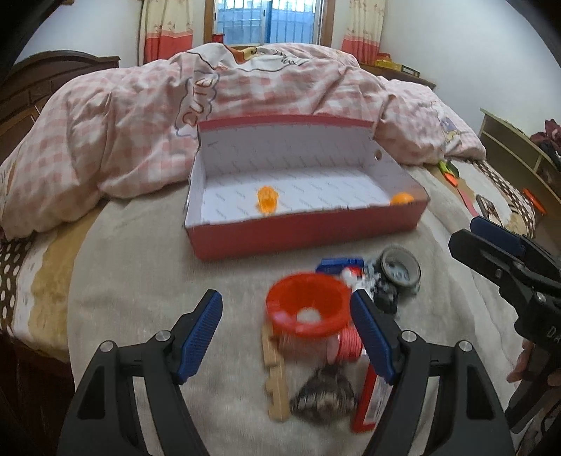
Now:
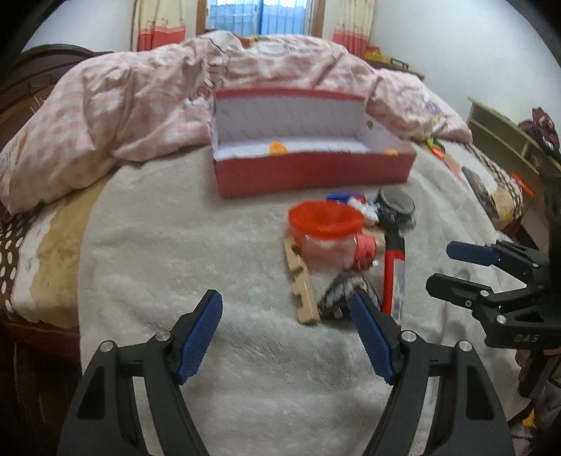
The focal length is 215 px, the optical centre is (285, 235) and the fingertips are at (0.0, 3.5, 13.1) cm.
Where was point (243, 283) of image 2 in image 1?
[217, 369]
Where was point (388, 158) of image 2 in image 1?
[395, 207]
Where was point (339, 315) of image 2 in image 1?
[310, 416]
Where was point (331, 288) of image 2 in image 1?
[305, 389]
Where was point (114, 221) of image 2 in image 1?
[96, 278]
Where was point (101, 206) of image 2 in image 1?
[84, 257]
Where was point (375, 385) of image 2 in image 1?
out of view
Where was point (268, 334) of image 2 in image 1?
[237, 428]
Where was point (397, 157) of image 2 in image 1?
[406, 205]
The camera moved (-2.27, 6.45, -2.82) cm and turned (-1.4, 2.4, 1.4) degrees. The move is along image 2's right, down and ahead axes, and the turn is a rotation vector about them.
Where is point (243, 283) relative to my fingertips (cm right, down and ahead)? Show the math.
In image 1: (217, 369)
Lens distortion: too large to triangulate
Depth by eye: about 16.5 cm
Right of the camera = (x - centre x) * depth / focal length = (243 - 285) * 16.5 / 215 = -3.2 cm
Down from the camera = (y - centre y) * depth / focal length = (283 - 235) * 16.5 / 215 = 3.7 cm
Offset = (right, down, depth) - fingertips = (-3.2, 3.7, 16.5) - (0.0, 3.5, 13.1) = (-3.2, 0.2, 3.4) cm
Is that point where the fingertips would close? no
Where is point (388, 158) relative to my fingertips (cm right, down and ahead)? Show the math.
In image 1: (395, 207)
Lens distortion: too large to triangulate
Depth by eye: about 24.6 cm
Right of the camera: about 13.5 cm
Down from the camera: about -10.1 cm
Offset = (right, down, depth) - fingertips = (13.5, -10.1, 24.6) - (0.0, 3.5, 13.1) = (13.5, -13.6, 11.5) cm
Is that point where the fingertips would close? no
